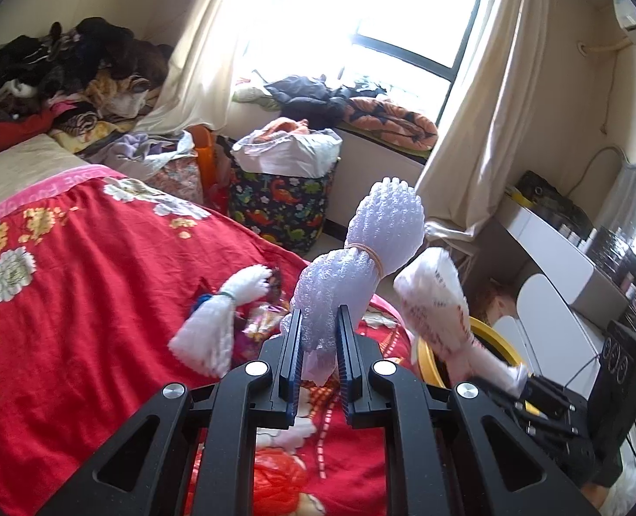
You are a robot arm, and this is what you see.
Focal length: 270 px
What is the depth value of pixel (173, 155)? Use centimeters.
That's 111.6 cm.
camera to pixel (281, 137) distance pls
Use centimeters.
Roughly 107.6 cm.
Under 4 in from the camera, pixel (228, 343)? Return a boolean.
False
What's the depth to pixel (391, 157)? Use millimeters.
About 1383 mm from the camera.
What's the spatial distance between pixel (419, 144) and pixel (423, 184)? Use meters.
0.268 m or so.
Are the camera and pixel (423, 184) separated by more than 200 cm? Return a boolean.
False
